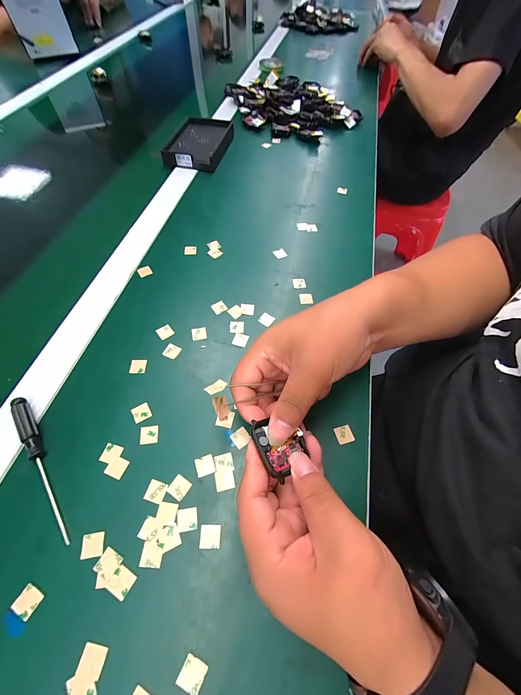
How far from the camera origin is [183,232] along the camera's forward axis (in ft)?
1.291

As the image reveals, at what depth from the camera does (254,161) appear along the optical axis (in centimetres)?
50.9

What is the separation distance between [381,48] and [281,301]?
807mm

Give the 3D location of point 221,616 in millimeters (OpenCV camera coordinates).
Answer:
(-27, 184, 193)

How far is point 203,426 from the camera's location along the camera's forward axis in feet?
0.856

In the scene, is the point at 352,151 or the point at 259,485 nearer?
the point at 259,485

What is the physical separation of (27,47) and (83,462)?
1085 mm

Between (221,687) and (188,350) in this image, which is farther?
(188,350)

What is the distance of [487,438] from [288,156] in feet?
1.745

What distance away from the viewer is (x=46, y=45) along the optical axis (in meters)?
0.724

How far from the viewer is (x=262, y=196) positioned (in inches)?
17.50

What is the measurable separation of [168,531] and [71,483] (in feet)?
0.294

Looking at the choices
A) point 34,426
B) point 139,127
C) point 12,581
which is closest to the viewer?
point 12,581

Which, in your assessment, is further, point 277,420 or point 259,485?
point 277,420

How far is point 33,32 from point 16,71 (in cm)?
14.3

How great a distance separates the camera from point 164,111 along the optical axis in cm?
136.4

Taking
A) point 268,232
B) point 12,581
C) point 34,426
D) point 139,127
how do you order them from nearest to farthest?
point 12,581 < point 34,426 < point 268,232 < point 139,127

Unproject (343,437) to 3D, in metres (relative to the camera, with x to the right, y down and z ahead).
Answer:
(0.076, 0.083, 0.260)

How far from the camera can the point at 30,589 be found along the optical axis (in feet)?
0.652

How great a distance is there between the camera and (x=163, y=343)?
0.304 metres

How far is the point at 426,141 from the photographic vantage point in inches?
28.75

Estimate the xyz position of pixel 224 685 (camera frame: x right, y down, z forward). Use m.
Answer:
(-0.023, 0.213, 0.178)

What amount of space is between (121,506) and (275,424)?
14.1cm
